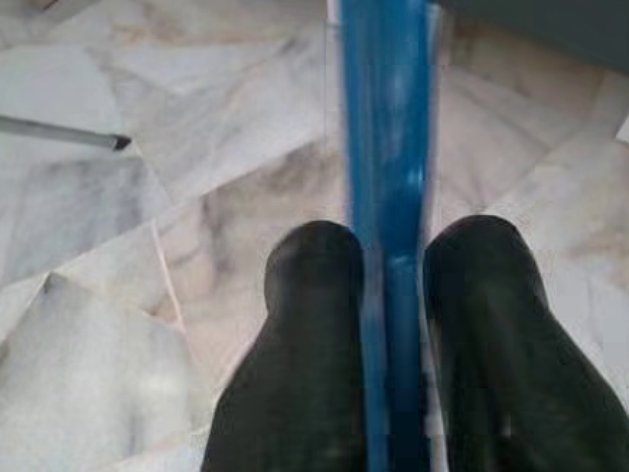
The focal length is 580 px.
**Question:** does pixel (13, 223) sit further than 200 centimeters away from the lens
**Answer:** no

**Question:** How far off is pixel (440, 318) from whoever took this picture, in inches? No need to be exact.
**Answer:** ~3 inches

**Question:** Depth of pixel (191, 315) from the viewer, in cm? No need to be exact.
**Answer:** ~83 centimeters

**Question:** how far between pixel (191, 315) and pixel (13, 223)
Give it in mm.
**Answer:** ~334 millimeters

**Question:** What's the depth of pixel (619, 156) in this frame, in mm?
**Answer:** ~905 millimeters

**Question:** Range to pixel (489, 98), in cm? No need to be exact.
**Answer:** ~98 centimeters

